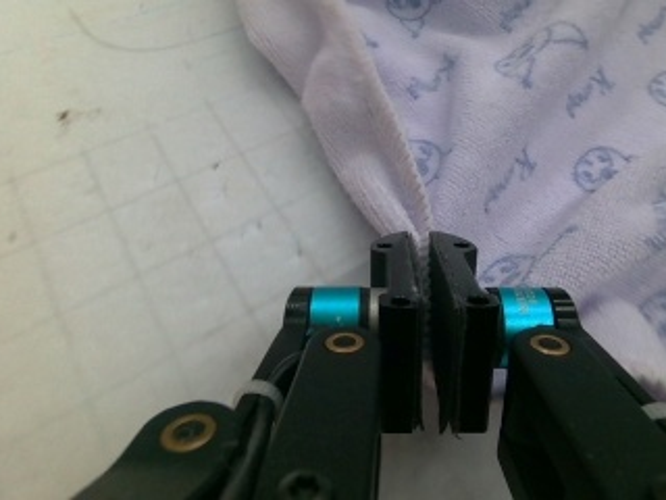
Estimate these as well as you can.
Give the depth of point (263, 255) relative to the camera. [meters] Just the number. 0.124
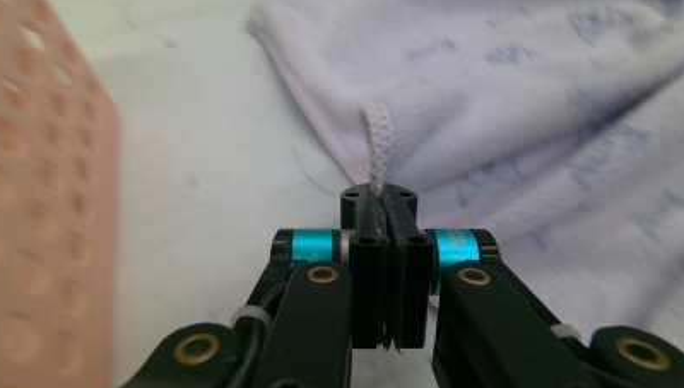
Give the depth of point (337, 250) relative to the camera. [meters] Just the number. 0.081
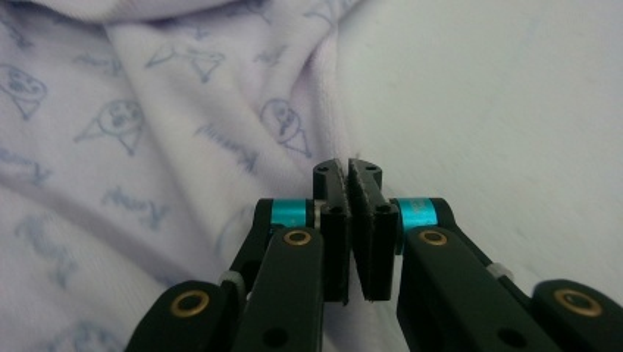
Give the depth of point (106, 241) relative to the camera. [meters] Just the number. 0.112
